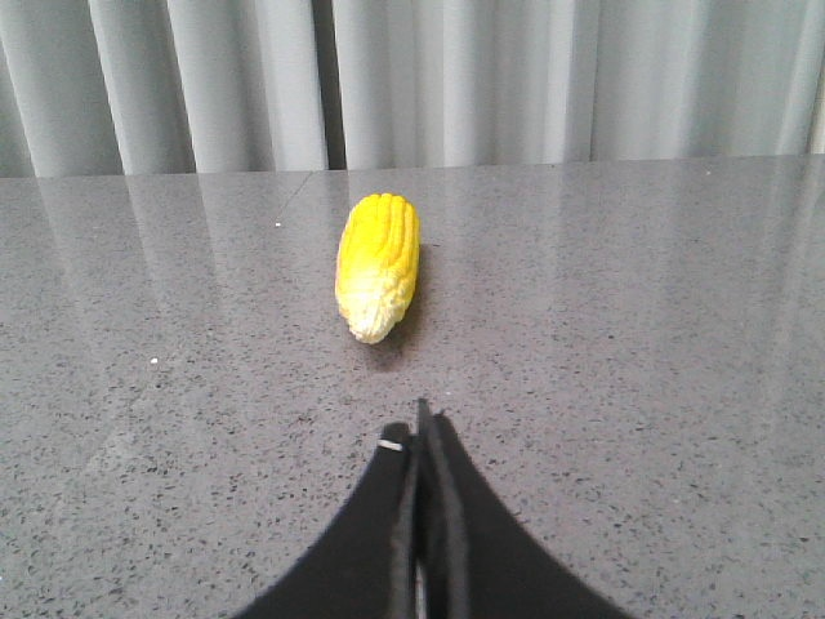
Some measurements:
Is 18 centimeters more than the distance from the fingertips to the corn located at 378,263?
No.
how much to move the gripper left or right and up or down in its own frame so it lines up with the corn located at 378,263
Left by 2.1 centimeters, then down by 3.3 centimeters.
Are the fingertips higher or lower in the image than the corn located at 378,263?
Lower.
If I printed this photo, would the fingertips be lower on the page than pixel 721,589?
No.
